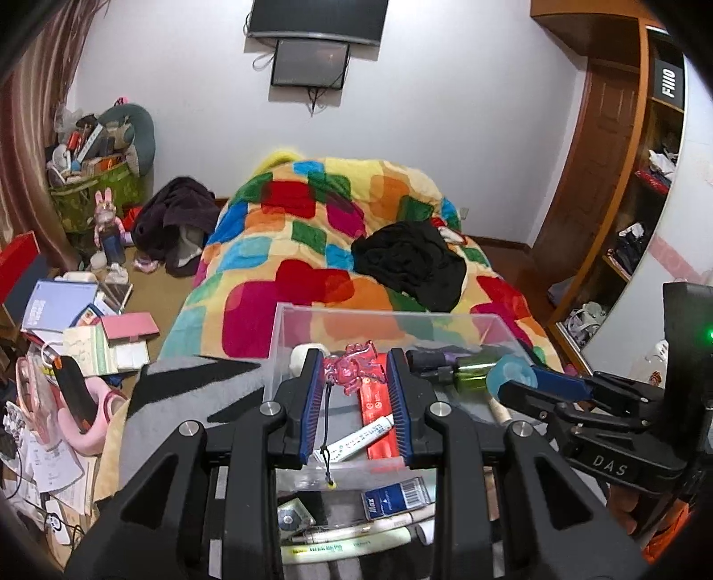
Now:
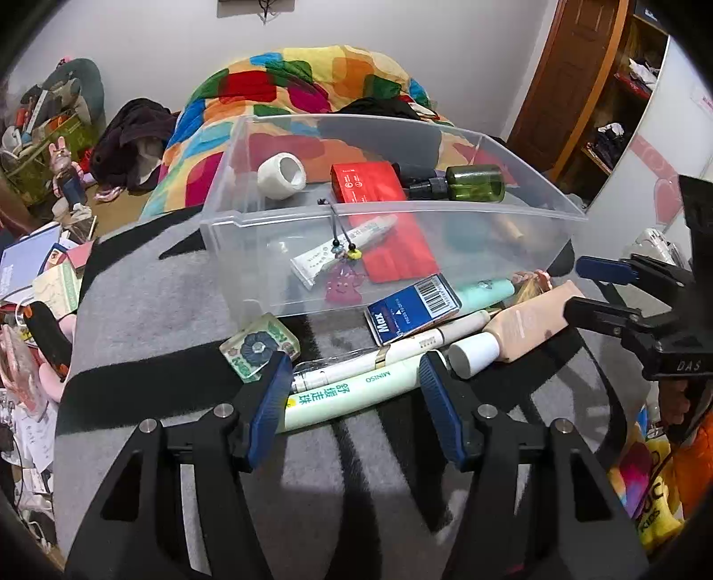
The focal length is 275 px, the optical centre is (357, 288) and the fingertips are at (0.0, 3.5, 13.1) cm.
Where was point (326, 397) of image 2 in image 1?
[326, 550]
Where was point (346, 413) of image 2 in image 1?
[338, 558]
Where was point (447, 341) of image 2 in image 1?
[414, 520]
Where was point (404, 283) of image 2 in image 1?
[393, 478]
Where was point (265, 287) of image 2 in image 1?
[293, 472]
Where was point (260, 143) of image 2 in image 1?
[293, 319]
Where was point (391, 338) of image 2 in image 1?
[376, 517]
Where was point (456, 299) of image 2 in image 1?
[427, 497]
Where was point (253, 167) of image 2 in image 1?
[287, 344]
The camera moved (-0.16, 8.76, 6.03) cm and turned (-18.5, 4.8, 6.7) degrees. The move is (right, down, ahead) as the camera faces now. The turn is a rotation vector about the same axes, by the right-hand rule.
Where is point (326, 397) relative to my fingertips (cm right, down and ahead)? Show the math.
In image 1: (326, 550)
Lens distortion: too large to triangulate
Estimated depth ≈ 11.1 cm
Right of the camera ≈ -1.3 cm
Down from the camera ≈ 4.7 cm
Offset = (right, down, depth) - fingertips = (-1.3, 4.7, 11.1) - (0.0, 3.5, 13.1) = (-1.3, 1.2, -2.0) cm
Between the fingers? yes
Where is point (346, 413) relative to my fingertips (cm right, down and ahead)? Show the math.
In image 1: (338, 558)
Lens distortion: too large to triangulate
Estimated depth ≈ 11.4 cm
Right of the camera ≈ -0.5 cm
Down from the camera ≈ 5.6 cm
Offset = (right, down, depth) - fingertips = (-0.5, 5.6, 11.4) - (0.0, 3.5, 13.1) = (-0.5, 2.1, -1.7) cm
Between the fingers? maybe
